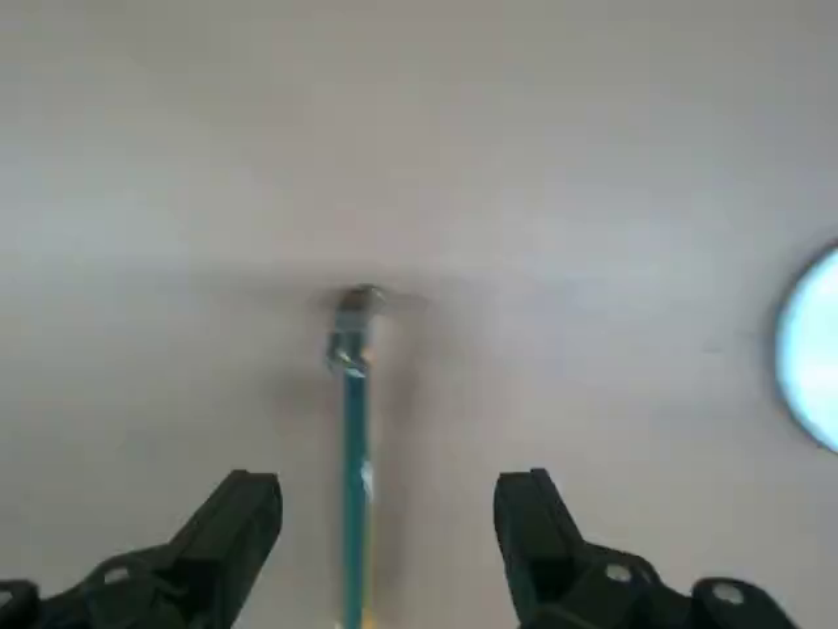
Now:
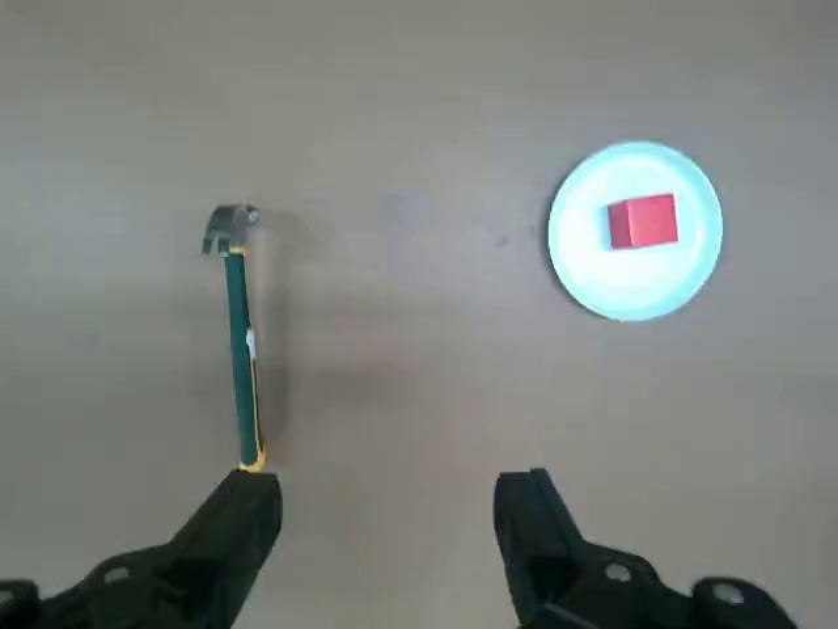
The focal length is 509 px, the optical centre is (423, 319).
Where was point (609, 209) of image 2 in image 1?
out of view
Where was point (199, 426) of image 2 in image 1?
[283, 578]
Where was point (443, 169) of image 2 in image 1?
[638, 249]
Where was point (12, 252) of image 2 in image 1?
[51, 337]
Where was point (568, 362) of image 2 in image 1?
[797, 518]
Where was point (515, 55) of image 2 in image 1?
[748, 96]
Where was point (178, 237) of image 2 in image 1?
[270, 327]
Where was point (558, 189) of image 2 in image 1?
[797, 281]
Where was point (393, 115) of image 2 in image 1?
[574, 174]
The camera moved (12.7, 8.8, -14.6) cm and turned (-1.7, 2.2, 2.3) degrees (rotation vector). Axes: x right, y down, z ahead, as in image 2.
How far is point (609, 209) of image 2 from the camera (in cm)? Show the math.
Match in image 1: out of view, so can't triangulate
Depth ≈ 53.7 cm
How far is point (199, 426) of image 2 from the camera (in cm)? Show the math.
Match in image 1: (283, 578)
Lens distortion: small
With the camera's turn undone = (283, 578) rotated by (1.7, -2.2, -2.3) degrees = (274, 568)
Parallax in y = 568 − 426 = 142 px
Pixels from centre = 568 − 319 = 249 px
Depth = (focal length × move down − pixels from centre × move ahead) ÷ parallax = (509 × 8.8 − 249 × (-14.6)) ÷ 142 = (4479.2 − (-3635.4)) ÷ 142 = 8114.6 ÷ 142 = 57.1 cm
